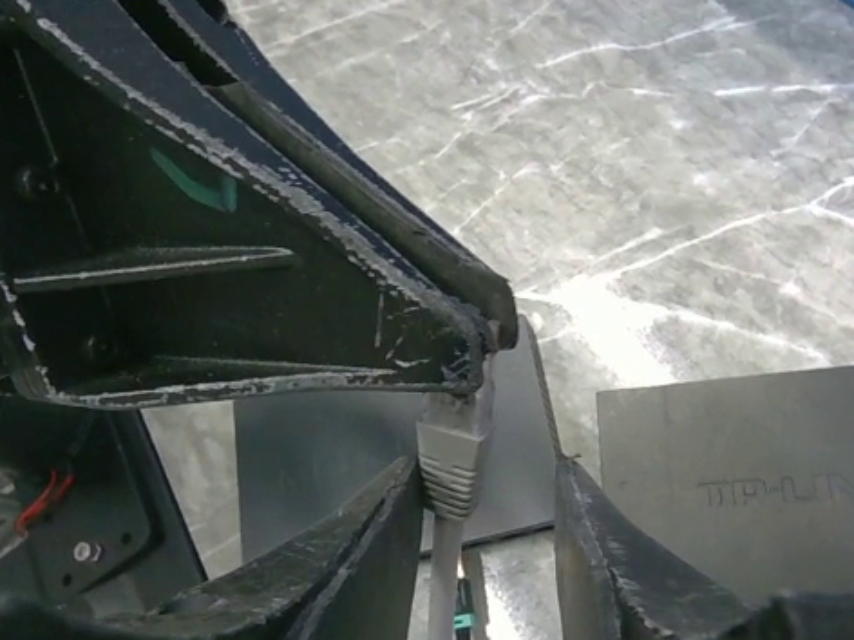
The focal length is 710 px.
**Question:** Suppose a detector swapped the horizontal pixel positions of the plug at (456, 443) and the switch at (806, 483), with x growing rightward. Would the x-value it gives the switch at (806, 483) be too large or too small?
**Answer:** too small

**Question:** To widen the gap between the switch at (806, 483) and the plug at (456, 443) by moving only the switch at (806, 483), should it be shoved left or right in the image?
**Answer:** right

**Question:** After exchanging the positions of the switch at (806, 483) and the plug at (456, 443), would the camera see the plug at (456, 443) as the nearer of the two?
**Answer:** no

